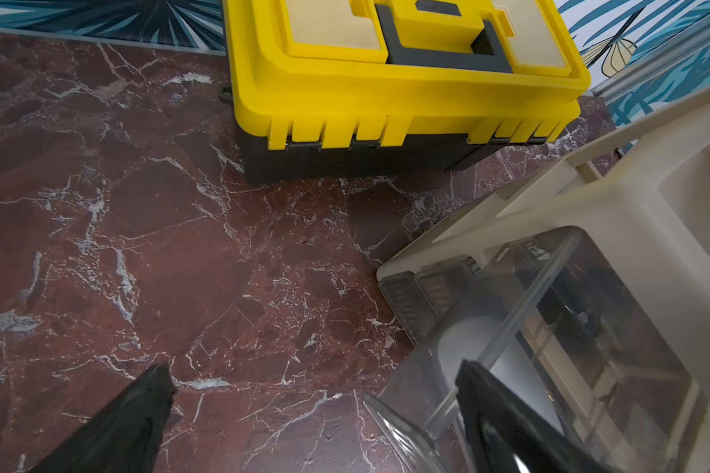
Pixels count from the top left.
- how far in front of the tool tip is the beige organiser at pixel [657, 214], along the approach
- About 5.2 cm
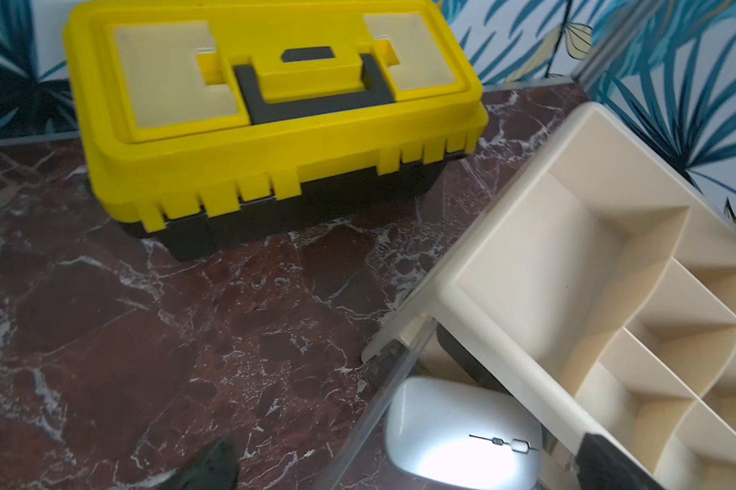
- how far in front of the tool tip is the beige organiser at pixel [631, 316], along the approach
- About 9.8 cm
